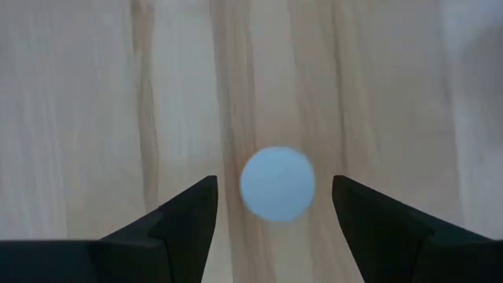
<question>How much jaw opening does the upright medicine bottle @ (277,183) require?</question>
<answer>My estimate is 27mm.</answer>
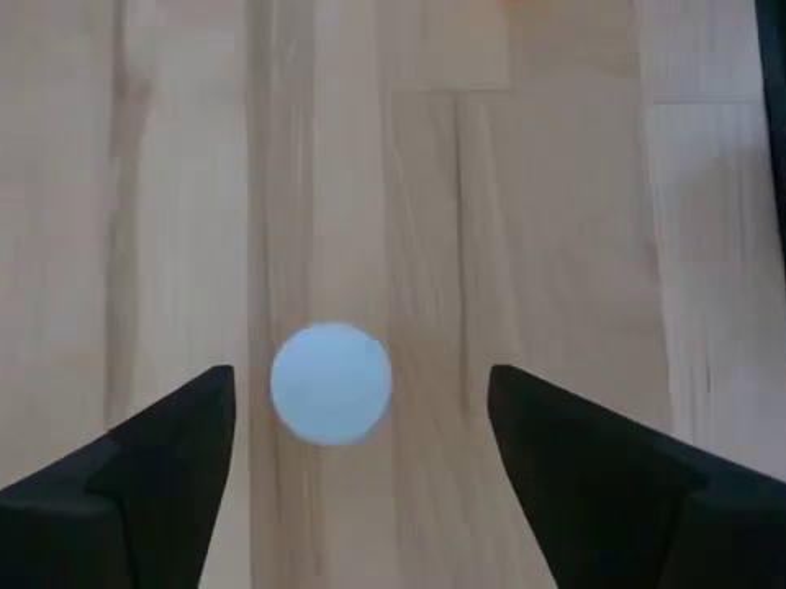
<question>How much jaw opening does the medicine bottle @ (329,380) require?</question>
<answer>My estimate is 26mm.</answer>
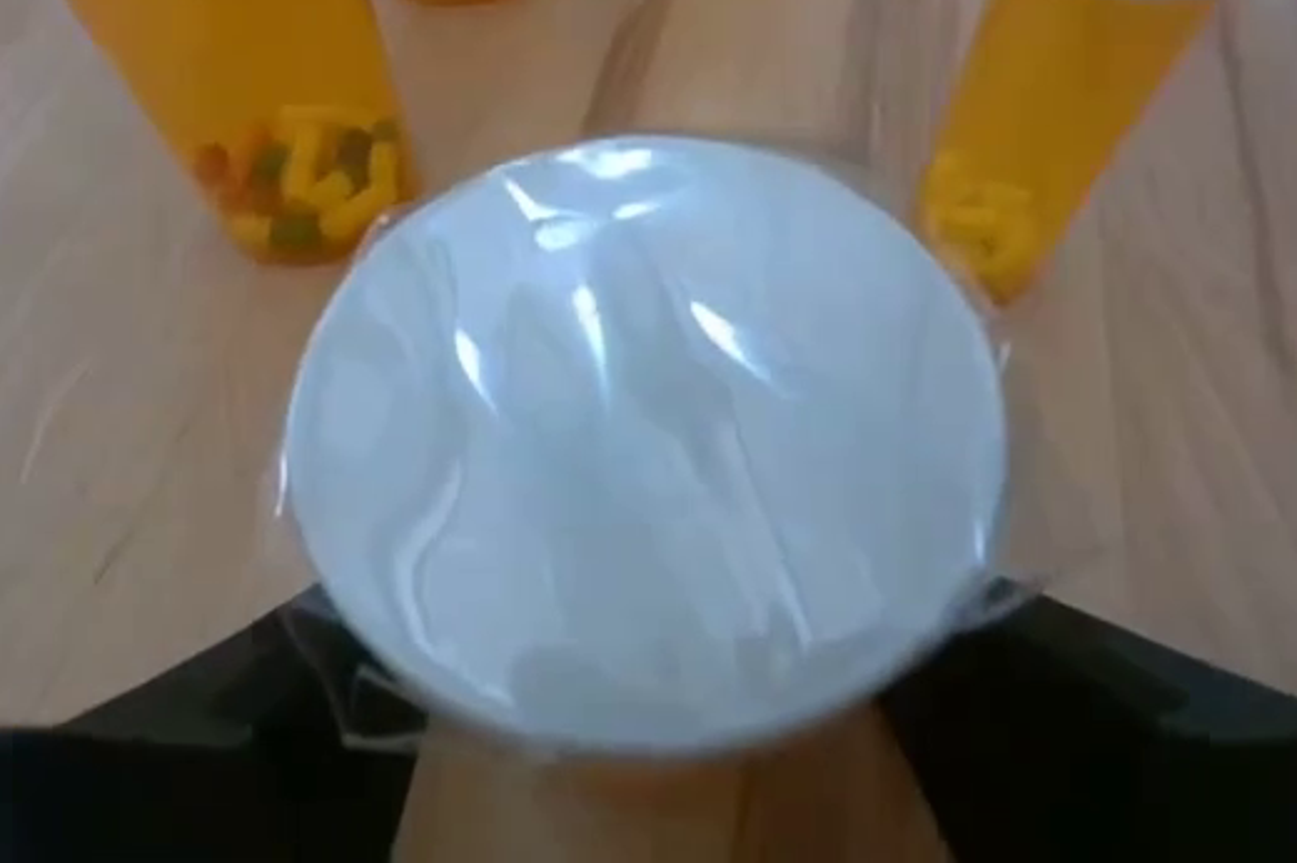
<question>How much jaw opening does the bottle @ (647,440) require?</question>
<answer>My estimate is 67mm.</answer>
